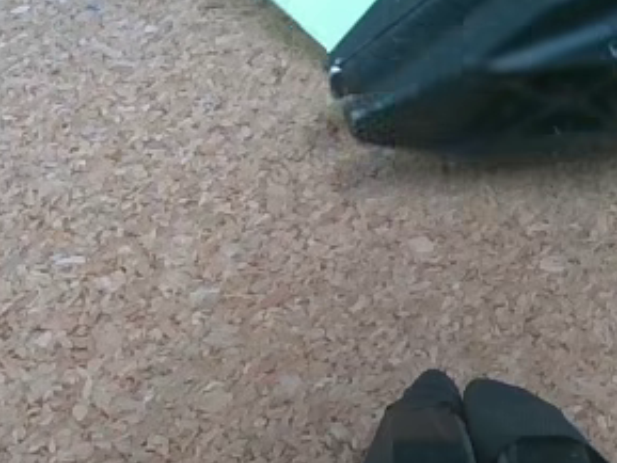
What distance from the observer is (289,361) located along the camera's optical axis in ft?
0.356

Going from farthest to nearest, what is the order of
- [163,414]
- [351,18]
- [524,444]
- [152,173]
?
[351,18] > [152,173] > [163,414] > [524,444]

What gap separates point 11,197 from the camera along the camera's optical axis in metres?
0.128

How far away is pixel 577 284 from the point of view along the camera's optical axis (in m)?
0.116

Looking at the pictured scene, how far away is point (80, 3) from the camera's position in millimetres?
159

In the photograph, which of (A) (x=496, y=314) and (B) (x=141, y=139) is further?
(B) (x=141, y=139)

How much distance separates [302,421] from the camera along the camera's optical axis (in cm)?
10.2

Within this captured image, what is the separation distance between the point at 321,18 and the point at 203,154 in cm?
3.6

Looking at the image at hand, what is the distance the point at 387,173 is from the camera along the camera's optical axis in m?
0.131

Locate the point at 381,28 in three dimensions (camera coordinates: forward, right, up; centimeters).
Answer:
(12.2, 1.0, 2.8)

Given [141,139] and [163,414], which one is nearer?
[163,414]

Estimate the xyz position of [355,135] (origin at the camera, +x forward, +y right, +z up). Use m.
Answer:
(0.123, 0.007, 0.013)

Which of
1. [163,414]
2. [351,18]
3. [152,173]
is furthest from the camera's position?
[351,18]

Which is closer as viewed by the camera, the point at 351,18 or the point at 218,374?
the point at 218,374

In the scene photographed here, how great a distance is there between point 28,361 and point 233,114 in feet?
0.172

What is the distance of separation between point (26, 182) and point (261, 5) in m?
0.055

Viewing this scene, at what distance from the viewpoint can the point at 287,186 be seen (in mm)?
129

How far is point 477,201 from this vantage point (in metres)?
0.127

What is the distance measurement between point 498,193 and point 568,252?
15mm

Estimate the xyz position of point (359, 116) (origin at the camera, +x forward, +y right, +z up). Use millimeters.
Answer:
(121, 7, 16)

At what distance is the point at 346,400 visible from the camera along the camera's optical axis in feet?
0.343

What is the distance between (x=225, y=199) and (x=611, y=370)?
0.061m

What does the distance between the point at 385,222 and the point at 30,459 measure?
58 mm
